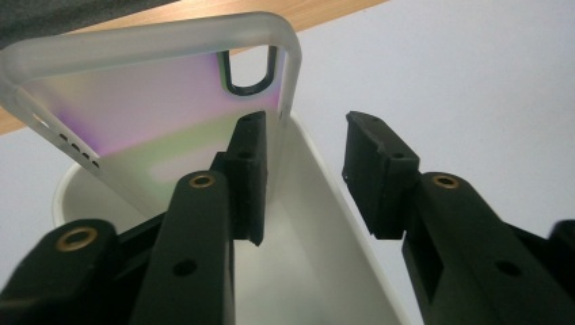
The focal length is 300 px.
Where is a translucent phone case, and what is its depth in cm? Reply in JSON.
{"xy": [126, 94], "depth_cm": 8.8}
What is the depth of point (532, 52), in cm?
28.9
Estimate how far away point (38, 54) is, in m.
0.067
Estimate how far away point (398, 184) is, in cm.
8.6
